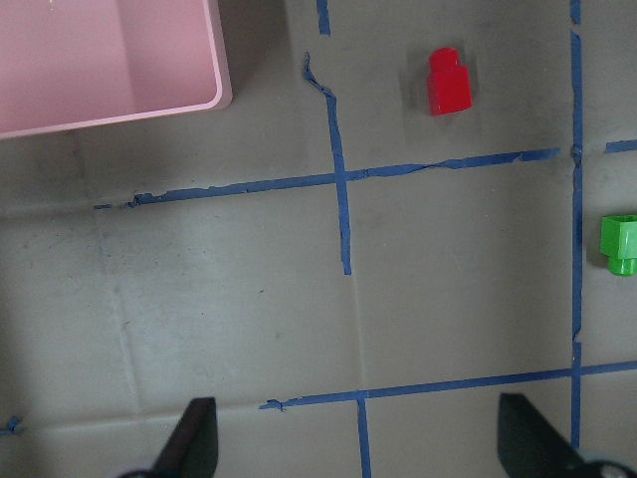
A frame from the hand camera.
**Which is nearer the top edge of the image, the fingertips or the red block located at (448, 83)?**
the red block located at (448, 83)

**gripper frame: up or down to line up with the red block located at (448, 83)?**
up

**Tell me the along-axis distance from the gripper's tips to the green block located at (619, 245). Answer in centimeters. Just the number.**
29.4

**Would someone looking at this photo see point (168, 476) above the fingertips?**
no

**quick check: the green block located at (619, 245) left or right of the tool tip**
right

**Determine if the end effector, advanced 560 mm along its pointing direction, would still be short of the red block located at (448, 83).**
no

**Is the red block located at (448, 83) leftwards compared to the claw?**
no

